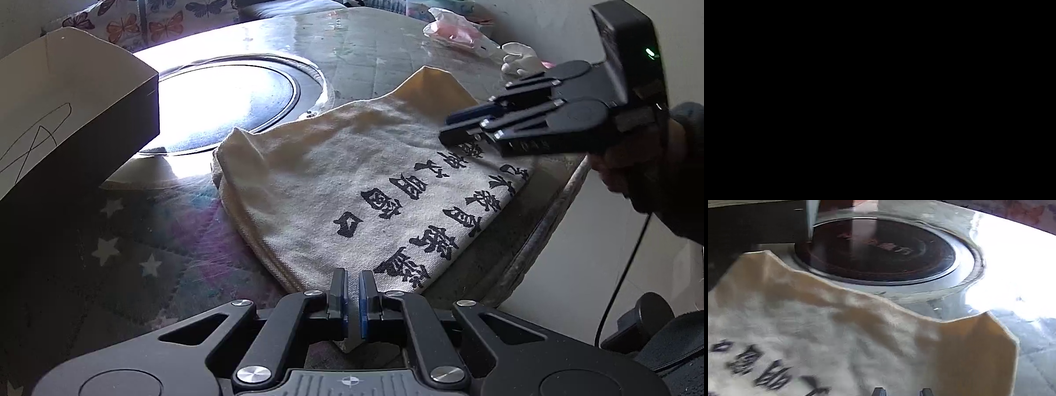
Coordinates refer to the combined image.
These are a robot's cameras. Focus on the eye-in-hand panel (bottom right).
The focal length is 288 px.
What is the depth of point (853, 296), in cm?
22.8
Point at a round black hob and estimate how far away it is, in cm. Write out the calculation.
Location: (882, 251)
Endpoints: (794, 248), (955, 254)
Apparent span = sqrt((955 - 794)**2 + (254 - 248)**2) = 161 px
Real span ~ 21.9 cm
Depth = focal length * real span / apparent span = 288 * 21.9 / 161 = 39.2 cm
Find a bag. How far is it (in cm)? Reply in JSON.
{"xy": [828, 332], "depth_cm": 20.7}
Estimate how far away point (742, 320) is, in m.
0.207
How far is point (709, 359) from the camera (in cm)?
17.3
